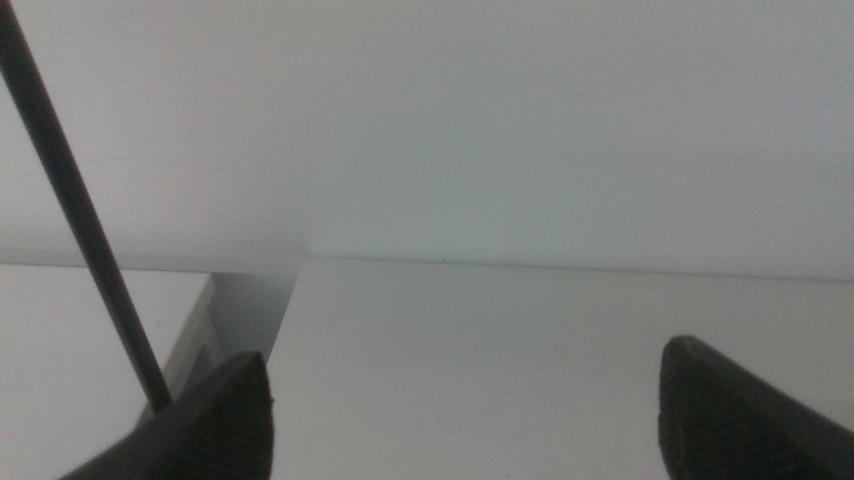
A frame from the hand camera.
Query: How far am I from the thin black rod, measured at the fingertips?
(A) 181 millimeters
(B) 322 millimeters
(C) 102 millimeters
(D) 571 millimeters
Result: (B) 322 millimeters
